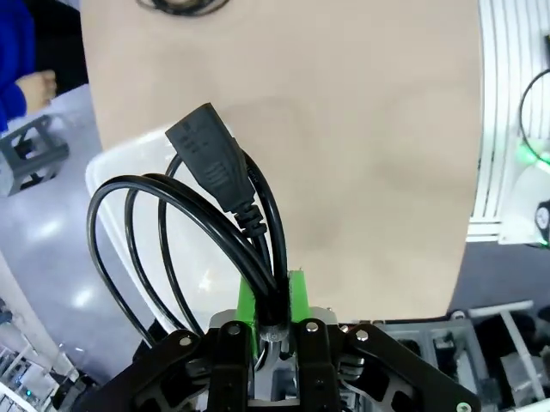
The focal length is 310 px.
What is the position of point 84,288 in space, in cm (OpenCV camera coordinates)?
(-152.1, 61.9, 213.8)

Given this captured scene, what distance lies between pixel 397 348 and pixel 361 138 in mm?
350

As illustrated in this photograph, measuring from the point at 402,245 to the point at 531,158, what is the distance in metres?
0.357

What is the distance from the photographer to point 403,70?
0.350 m

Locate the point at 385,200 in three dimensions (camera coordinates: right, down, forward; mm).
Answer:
(163, -17, 434)

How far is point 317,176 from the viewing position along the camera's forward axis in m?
0.437

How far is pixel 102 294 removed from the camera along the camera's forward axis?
6.926 feet

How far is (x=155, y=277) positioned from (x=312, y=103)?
36.6cm

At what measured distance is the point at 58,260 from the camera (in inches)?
81.54

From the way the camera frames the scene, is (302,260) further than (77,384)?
No

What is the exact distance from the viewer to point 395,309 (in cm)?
51.9

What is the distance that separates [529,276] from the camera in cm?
136.1

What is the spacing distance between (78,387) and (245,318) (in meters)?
3.801

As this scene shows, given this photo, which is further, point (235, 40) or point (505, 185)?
point (505, 185)

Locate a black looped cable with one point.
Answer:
(218, 168)

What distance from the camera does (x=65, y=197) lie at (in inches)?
68.65

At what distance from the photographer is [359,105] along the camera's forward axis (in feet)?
1.255

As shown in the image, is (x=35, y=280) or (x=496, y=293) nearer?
(x=496, y=293)
